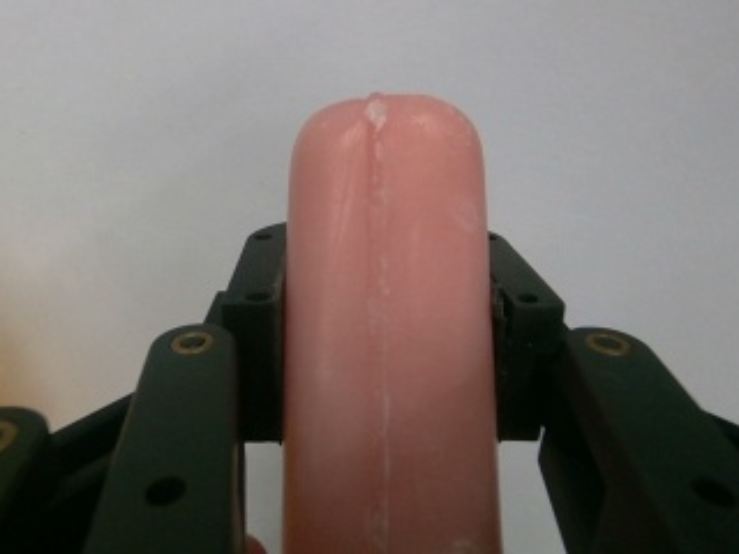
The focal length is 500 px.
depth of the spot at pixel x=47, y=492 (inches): 2.3
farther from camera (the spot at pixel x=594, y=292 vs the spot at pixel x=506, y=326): spot at pixel x=594, y=292
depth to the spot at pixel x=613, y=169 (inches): 9.0
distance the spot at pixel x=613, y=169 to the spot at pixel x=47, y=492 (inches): 9.3
